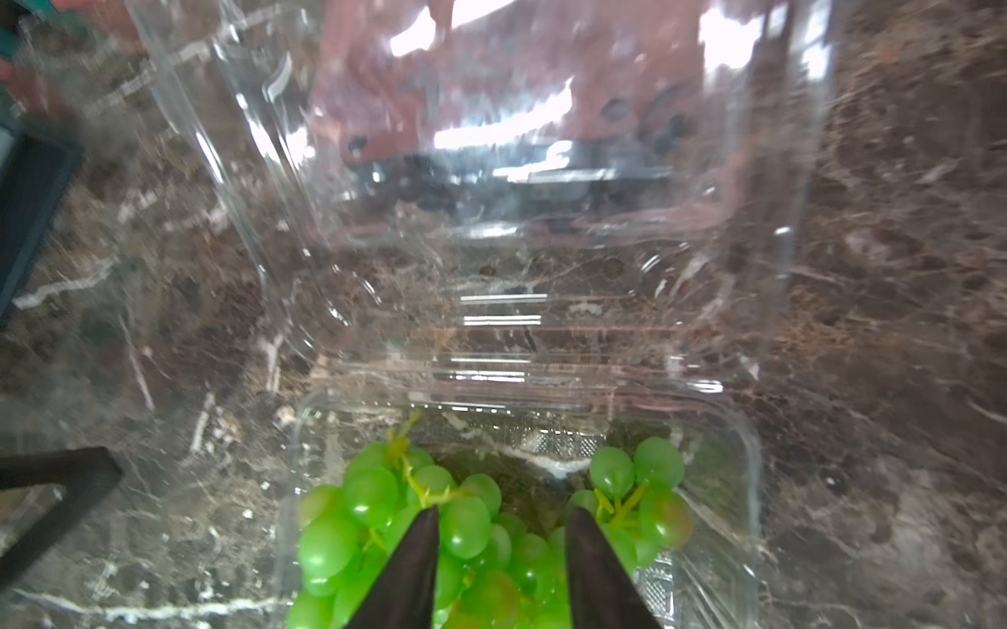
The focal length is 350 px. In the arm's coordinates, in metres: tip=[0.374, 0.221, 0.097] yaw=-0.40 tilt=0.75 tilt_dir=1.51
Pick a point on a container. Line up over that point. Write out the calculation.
Container: at (550, 273)
Spot straight below the gripper: (549, 476)
Offset right in the picture ≈ 0.005 m
Offset up in the picture ≈ 0.094 m
Picture right, in the arm's axes = (cos(yaw), sin(yaw)) = (cos(-0.40), sin(-0.40)) = (0.921, -0.389)
Picture up, in the arm's axes = (-sin(yaw), cos(yaw)) = (0.389, 0.921)
Move = offset right × picture right + offset up × picture up = 0.005 × (0.921, -0.389) + 0.094 × (0.389, 0.921) = (0.041, 0.085) m
Goal = tip + move = (0.374, 0.221) + (0.041, 0.085) = (0.415, 0.306) m
Length of the move = √(0.041² + 0.085²) = 0.094 m
Lined up already (within 0.02 m)? 0.094 ≥ 0.02, so no
